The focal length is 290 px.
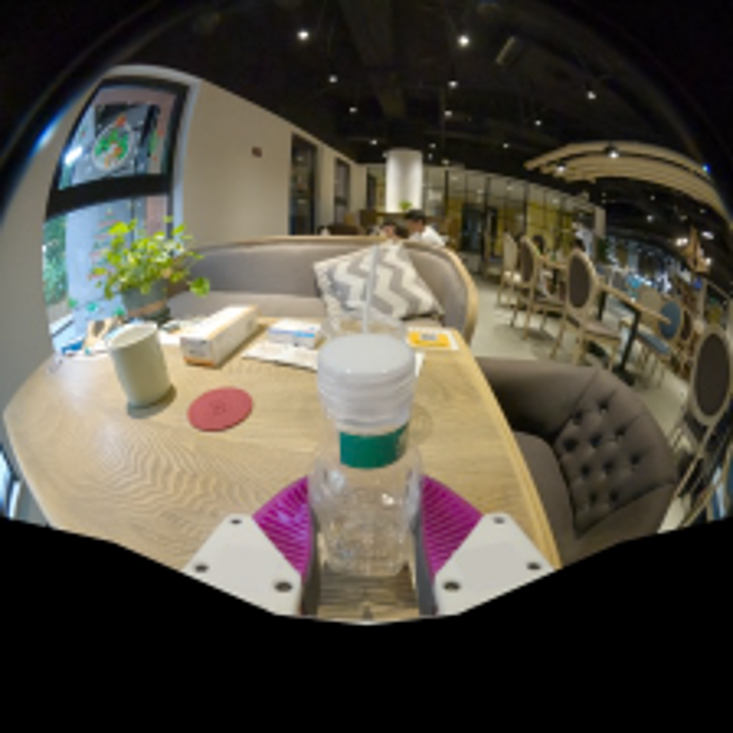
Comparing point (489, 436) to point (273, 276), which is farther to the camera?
point (273, 276)

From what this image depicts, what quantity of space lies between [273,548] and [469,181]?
6581 millimetres

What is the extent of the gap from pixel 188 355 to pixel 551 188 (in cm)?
674.6

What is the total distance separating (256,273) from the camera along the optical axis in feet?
4.882

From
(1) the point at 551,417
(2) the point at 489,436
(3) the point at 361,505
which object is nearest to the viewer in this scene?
(3) the point at 361,505

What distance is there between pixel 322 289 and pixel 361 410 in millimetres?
1356

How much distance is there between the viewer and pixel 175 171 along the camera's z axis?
1.314 meters

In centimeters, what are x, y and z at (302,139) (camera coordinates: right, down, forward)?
(-95.1, -335.3, 314.0)

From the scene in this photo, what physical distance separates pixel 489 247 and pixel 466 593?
6330mm

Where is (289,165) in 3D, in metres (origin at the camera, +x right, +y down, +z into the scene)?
(-0.980, -2.539, 2.867)

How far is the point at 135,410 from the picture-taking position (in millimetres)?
299

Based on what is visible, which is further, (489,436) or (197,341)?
(197,341)

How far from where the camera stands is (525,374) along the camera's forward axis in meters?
0.661

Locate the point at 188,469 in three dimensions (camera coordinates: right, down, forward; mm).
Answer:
(-182, 106, 235)

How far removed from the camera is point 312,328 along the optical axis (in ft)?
1.651

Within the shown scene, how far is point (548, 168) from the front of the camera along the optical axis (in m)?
3.620

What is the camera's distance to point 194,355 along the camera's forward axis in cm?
41.3

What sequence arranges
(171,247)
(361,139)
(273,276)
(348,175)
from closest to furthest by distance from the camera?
(171,247) < (273,276) < (361,139) < (348,175)

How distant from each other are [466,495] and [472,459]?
5.0 centimetres

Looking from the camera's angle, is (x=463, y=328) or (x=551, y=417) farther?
(x=463, y=328)

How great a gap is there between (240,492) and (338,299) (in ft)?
3.656

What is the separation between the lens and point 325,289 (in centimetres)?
135.6

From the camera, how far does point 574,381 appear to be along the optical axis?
0.597 metres
